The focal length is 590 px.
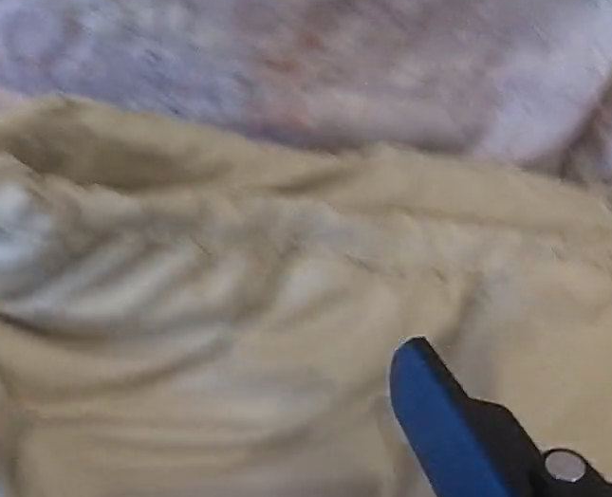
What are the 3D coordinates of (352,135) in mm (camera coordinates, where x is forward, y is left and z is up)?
(222, -19, 43)

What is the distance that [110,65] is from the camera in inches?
7.29

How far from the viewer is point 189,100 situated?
0.199 meters

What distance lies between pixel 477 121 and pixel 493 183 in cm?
2.8

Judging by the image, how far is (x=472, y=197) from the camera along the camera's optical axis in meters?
0.224

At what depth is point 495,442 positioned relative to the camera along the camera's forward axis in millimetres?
87

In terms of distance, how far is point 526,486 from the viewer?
78mm

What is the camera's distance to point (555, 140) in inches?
9.62

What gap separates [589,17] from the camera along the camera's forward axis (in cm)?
22.7

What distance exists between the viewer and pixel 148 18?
172 mm

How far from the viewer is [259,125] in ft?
0.691

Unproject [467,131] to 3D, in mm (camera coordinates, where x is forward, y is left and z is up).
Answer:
(239, -70, 48)

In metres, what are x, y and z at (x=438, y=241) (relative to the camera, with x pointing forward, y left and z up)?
(0.201, -0.047, 0.002)
